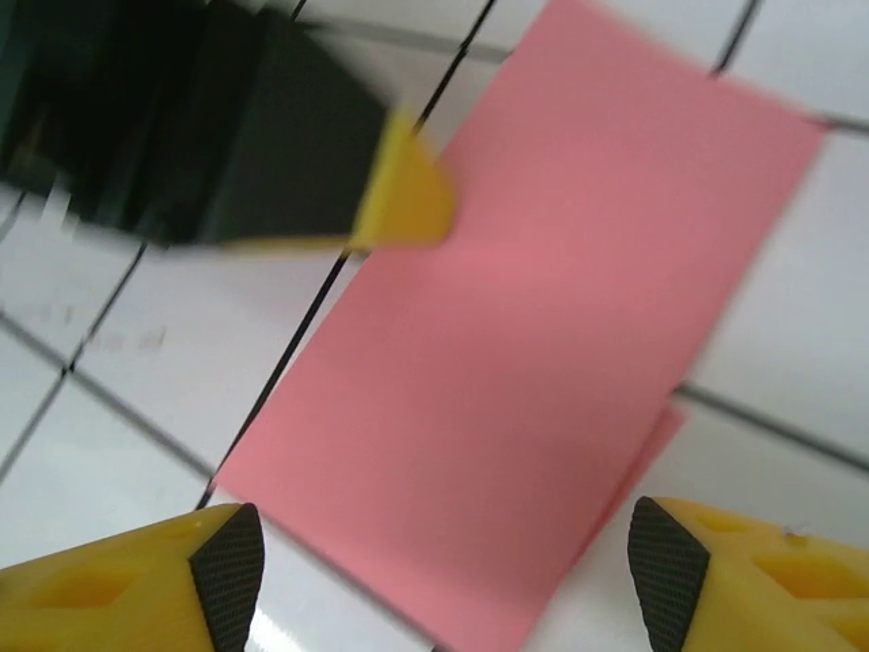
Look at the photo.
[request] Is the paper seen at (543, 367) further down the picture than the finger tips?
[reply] No
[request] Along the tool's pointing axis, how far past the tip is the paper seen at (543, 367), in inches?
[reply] 3.3 inches
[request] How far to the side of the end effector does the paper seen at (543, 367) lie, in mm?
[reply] Right 33 millimetres
